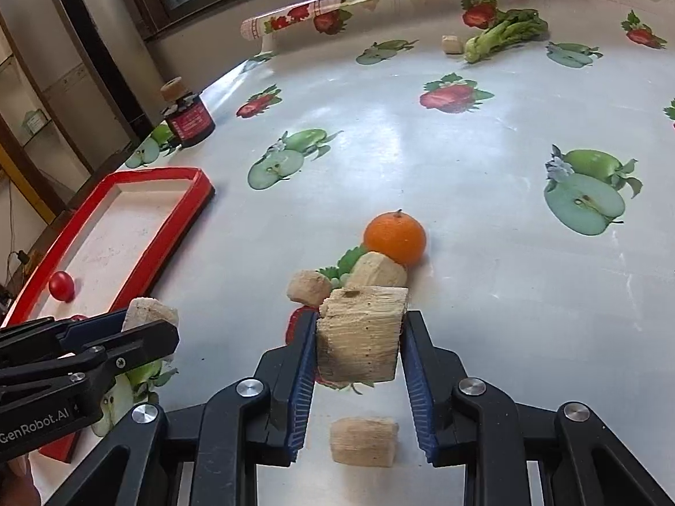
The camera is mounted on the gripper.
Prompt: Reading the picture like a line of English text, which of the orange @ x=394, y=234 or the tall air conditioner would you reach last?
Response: the orange

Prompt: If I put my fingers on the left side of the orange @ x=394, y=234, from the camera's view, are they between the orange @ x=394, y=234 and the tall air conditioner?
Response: yes

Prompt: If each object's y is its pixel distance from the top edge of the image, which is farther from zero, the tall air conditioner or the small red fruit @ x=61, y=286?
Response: the small red fruit

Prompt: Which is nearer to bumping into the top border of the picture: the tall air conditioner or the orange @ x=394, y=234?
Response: the tall air conditioner

